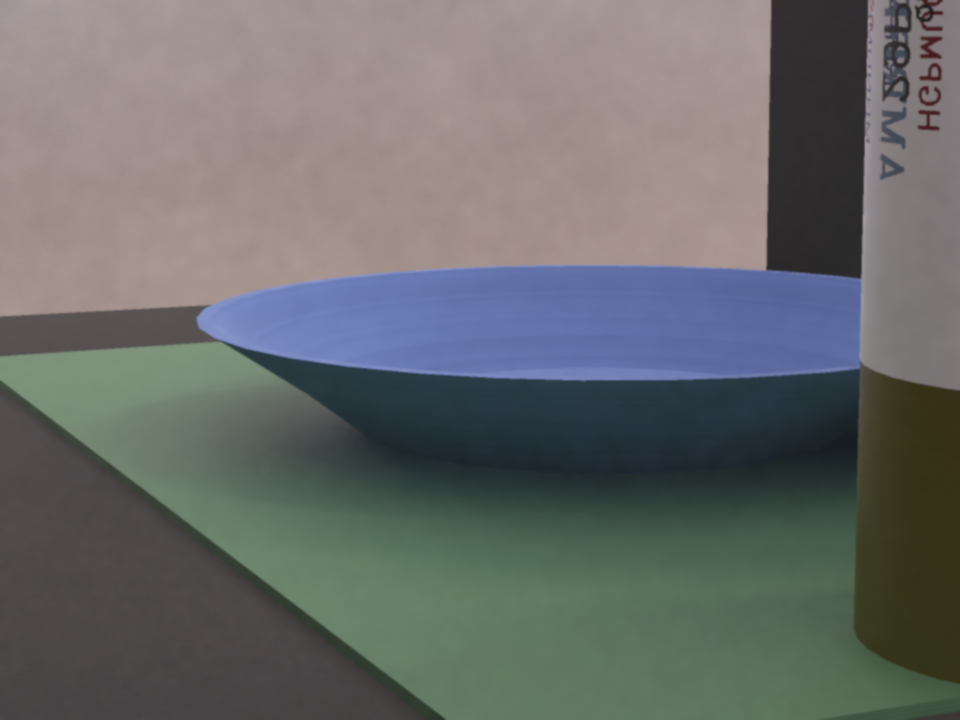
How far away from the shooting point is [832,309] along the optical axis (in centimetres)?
51.7

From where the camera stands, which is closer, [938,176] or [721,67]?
[938,176]

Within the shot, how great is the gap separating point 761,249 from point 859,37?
0.357m

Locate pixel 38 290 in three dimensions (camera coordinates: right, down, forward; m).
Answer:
(-0.177, -0.028, 0.867)

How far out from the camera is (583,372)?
51.5cm

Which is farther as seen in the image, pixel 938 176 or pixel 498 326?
pixel 498 326

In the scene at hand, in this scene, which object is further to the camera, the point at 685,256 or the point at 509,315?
the point at 685,256

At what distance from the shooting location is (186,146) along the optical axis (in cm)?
88.0

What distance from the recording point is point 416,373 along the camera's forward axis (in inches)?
15.45

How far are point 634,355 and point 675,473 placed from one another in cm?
10.5

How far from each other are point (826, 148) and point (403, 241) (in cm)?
29.7

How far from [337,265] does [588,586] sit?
58.1cm

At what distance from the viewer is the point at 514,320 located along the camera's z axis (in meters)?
0.536

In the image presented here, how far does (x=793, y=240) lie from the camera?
68.8cm

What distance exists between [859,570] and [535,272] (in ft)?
0.816

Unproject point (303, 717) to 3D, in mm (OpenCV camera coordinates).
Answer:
(-23, 47, 284)

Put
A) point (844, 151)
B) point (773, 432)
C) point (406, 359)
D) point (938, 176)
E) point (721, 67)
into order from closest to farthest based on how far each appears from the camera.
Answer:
1. point (938, 176)
2. point (773, 432)
3. point (406, 359)
4. point (844, 151)
5. point (721, 67)

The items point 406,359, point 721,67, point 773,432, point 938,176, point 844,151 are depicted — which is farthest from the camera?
point 721,67

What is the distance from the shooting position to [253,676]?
30.2cm

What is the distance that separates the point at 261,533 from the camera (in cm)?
37.5

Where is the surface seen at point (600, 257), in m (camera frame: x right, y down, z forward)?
(0.053, -0.045, 0.956)

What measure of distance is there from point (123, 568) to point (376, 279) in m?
0.185

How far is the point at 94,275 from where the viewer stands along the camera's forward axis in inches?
34.43
